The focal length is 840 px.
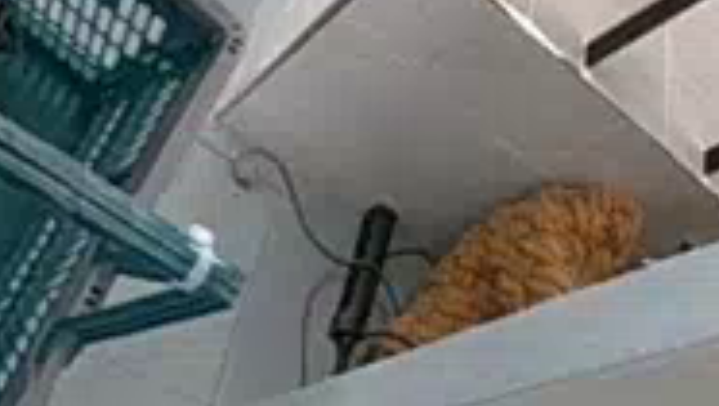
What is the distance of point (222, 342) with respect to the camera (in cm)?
130.0

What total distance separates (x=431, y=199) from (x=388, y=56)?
307 mm

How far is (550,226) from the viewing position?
1262mm

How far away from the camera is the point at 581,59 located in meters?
1.190

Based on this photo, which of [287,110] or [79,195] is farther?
[287,110]

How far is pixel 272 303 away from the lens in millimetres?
1382

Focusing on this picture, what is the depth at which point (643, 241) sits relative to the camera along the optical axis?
54.44 inches

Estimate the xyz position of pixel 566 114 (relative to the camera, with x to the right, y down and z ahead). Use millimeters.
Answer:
(295, -125, 1233)

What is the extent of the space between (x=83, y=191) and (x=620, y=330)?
19.7 centimetres

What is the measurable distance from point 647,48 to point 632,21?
172 millimetres

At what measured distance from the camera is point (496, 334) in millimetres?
365

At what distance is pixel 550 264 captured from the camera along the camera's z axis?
1231 millimetres

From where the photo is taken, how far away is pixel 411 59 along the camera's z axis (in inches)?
48.07

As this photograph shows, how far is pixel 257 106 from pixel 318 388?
964 mm

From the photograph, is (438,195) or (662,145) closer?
(662,145)

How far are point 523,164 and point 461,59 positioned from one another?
0.720ft

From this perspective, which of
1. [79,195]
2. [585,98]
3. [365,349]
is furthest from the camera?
[365,349]

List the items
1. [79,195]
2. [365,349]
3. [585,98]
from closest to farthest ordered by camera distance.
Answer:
[79,195] < [585,98] < [365,349]

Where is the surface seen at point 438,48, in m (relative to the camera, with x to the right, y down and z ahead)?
(0.108, -0.212, 1.195)

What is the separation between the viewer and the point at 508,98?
4.054 feet

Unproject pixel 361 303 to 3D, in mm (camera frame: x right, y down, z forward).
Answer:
(2, 175, 1441)

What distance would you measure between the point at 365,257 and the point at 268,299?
0.200 m
